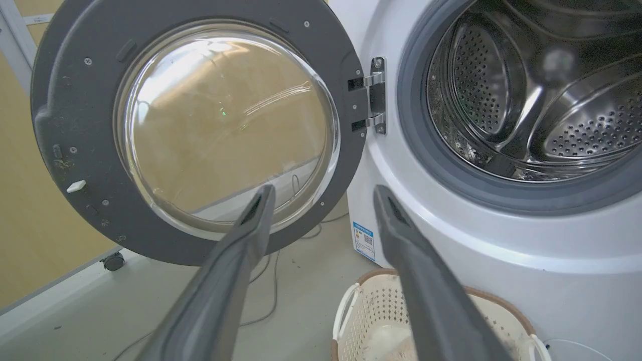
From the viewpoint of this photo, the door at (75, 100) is 266 millimetres away.
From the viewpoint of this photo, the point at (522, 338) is 377 millimetres away.
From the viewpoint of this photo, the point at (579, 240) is 315 millimetres away.
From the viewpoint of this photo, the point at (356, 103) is 431 millimetres away.
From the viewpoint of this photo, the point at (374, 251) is 657 millimetres away.
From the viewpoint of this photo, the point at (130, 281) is 793 millimetres away.
